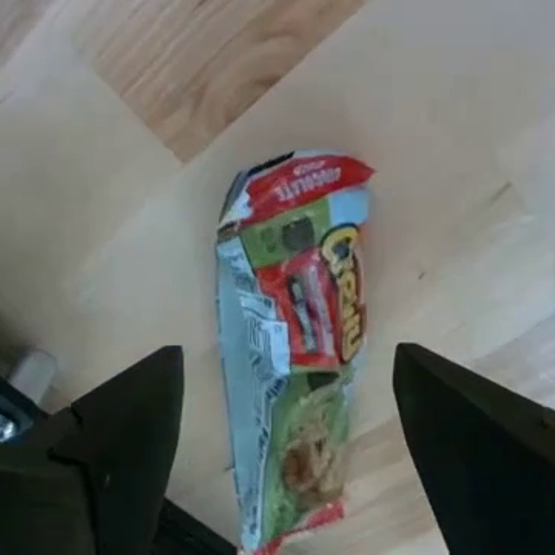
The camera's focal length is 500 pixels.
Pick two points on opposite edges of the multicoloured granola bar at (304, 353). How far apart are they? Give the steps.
True size ≈ 3.5 cm
Edges: (220, 348), (355, 357)
Apparent size = √((355 - 220)² + (357 - 348)²) = 135 px
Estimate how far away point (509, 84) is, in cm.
10.5
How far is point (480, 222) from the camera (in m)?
0.122
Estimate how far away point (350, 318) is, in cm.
11.9
